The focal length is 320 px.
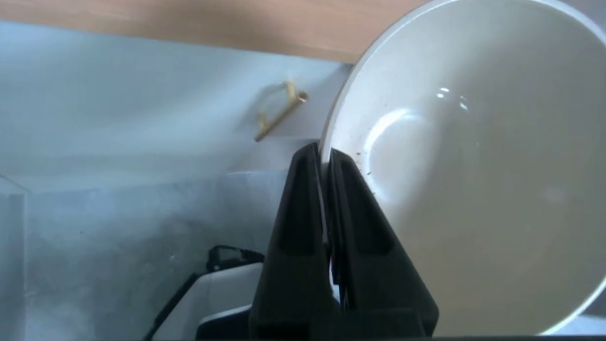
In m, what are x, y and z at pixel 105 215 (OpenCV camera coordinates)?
(-0.496, 0.114, 0.786)

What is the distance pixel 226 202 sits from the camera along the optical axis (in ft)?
3.090

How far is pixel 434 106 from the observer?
173 millimetres

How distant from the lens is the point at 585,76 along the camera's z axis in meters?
0.142

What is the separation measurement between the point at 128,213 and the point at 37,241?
0.641 ft

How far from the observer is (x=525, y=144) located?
169mm

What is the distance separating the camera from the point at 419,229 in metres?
0.178

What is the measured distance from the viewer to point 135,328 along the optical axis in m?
0.794

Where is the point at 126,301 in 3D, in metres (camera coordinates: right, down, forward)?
(-0.447, 0.332, 0.789)

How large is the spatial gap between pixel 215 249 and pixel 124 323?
28.1cm

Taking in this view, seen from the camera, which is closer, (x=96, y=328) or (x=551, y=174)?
(x=551, y=174)

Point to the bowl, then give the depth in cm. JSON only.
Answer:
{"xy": [478, 161], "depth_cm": 17.9}

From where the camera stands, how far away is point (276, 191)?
3.368 feet

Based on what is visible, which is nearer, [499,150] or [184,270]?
[499,150]

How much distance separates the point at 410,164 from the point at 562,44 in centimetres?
8.3

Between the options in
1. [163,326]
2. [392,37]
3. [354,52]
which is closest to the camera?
[392,37]

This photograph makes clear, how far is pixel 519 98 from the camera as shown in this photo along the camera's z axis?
0.163 meters

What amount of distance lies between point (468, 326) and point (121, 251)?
0.849 meters
